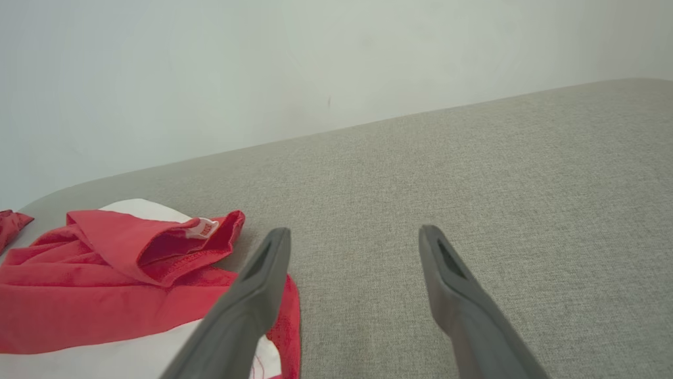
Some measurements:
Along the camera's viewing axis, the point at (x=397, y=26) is 55 cm out.
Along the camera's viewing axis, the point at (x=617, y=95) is 34 cm out.
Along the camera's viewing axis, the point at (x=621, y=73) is 52 cm out.
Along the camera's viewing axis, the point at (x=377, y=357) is 16 cm out.
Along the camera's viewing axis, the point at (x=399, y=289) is 19 cm out.
